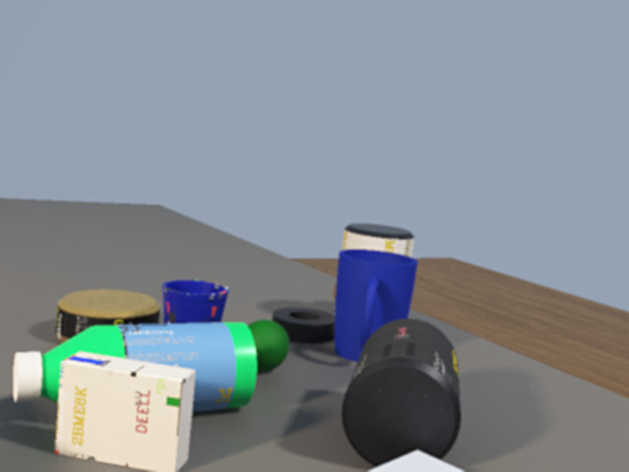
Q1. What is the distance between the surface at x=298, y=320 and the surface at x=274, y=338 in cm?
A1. 11.8 centimeters

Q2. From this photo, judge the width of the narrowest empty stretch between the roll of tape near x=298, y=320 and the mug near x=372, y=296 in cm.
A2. 1.2 centimeters

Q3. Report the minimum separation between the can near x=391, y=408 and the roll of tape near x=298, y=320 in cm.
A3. 15.6 centimeters

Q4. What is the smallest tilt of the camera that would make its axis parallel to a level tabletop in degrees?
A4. 8°

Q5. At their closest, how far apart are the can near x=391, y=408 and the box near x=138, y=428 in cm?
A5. 9.0 centimeters

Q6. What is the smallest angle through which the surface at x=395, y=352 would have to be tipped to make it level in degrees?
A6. 14°

